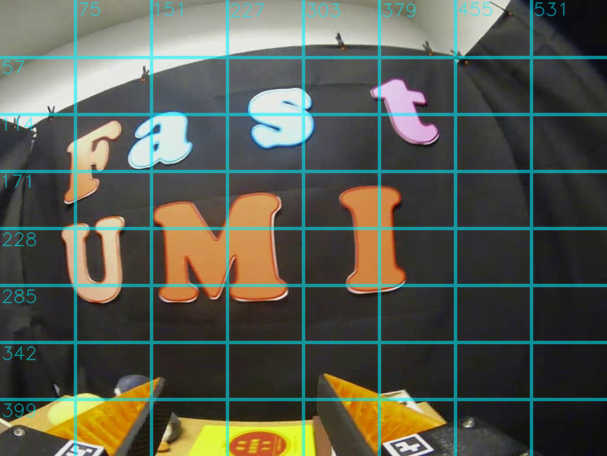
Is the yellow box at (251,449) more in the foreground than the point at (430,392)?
yes
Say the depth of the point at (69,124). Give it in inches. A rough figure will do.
36 inches
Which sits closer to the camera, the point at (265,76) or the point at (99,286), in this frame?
the point at (99,286)
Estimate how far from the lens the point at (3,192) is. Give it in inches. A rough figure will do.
29 inches
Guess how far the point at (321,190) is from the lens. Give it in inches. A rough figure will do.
31 inches
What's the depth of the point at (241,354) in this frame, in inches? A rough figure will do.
27 inches
